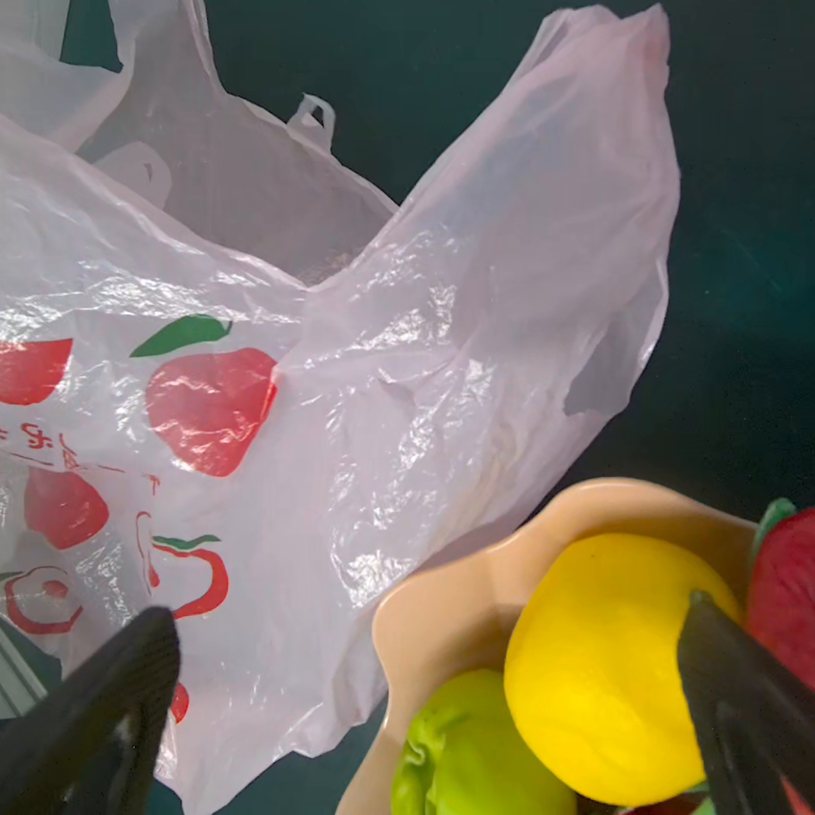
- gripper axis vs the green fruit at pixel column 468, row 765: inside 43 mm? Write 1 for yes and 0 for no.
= 0
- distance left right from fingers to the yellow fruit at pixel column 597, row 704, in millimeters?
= 47 right
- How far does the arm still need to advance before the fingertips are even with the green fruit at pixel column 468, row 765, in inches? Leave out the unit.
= 1.3
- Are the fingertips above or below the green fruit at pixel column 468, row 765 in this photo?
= above
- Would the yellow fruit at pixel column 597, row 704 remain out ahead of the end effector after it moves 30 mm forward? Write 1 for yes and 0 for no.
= 0
